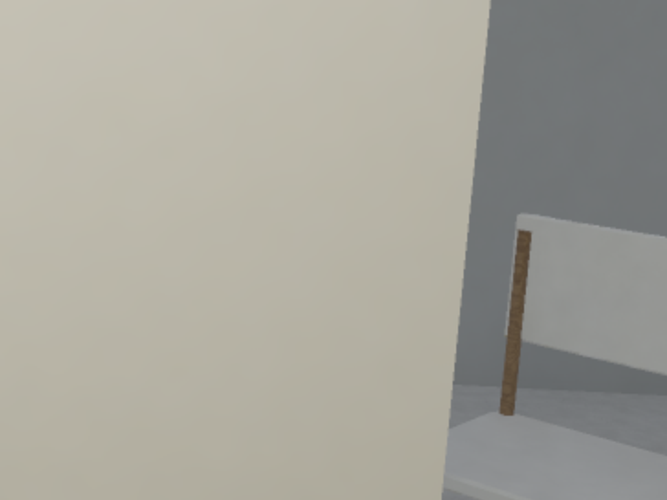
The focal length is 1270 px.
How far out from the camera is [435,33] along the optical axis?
472 mm

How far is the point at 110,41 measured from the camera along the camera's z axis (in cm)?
43.6

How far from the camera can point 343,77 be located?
464 millimetres

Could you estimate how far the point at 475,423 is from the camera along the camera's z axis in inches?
96.69

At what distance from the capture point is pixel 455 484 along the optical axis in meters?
2.158

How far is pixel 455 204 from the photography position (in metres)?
0.487
